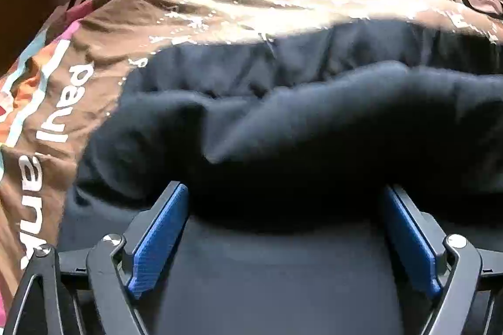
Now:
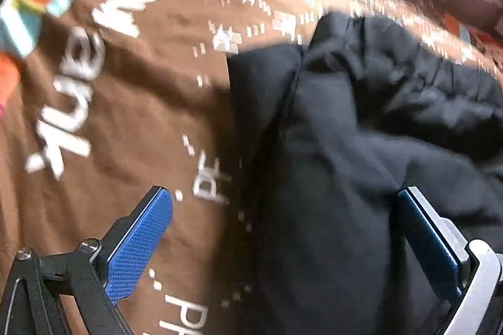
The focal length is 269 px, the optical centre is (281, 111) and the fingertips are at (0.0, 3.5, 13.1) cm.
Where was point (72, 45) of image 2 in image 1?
[23, 168]
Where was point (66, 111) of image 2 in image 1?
[32, 220]
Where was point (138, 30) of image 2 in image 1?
[67, 135]
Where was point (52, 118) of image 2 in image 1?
[26, 227]
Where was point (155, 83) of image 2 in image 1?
[70, 184]
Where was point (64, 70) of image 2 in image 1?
[24, 189]
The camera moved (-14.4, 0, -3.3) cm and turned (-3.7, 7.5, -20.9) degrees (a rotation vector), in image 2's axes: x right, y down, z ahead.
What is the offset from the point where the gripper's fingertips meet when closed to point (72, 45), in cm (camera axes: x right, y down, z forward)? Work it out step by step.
Match in image 1: (23, 168)
Lens distortion: too large to triangulate
Depth by eye ~ 20.2 cm
Right of the camera ~ -20.7 cm
Down from the camera ~ -6.6 cm
From the fingertips = (right, down, depth) - fingertips = (-20.7, -6.6, 20.2) - (0.0, 3.5, 13.1) = (-20.7, -10.1, 7.1) cm
Between the fingers? no
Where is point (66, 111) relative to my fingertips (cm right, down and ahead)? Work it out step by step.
Match in image 1: (32, 220)
Lens distortion: too large to triangulate
Depth by eye ~ 18.5 cm
Right of the camera ~ -19.3 cm
Down from the camera ~ 0.1 cm
From the fingertips = (right, down, depth) - fingertips = (-19.3, 0.1, 18.5) - (0.0, 3.5, 13.1) = (-19.3, -3.4, 5.4) cm
Between the fingers? no
